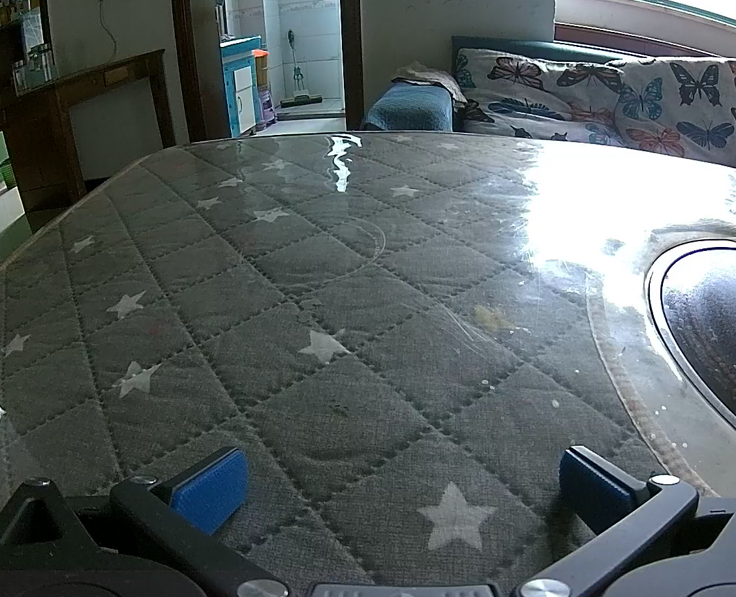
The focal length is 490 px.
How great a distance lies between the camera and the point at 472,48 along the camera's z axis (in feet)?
5.619

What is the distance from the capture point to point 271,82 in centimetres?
381.9

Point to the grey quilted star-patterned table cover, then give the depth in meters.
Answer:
(297, 294), 0.266 meters

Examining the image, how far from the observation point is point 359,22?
72.20 inches

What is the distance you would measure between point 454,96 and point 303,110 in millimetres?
2515

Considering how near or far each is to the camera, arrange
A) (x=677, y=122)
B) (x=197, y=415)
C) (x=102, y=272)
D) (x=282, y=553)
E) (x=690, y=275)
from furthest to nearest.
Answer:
1. (x=677, y=122)
2. (x=102, y=272)
3. (x=690, y=275)
4. (x=197, y=415)
5. (x=282, y=553)

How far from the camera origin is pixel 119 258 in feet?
1.074

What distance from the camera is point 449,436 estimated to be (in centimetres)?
17.6

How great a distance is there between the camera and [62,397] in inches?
8.13

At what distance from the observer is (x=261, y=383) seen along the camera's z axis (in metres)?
0.208

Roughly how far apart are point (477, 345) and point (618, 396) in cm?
6.9

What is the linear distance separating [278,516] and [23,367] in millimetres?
190

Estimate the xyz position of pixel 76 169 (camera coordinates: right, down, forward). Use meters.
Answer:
(-1.190, -0.540, 1.679)

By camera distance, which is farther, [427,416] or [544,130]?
[544,130]

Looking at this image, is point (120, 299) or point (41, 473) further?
point (120, 299)

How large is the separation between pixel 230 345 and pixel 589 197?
0.304 meters

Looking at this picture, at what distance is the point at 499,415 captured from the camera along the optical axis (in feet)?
0.602

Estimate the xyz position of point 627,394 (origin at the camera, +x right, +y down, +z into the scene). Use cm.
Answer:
(11.1, 4.0, 18.6)
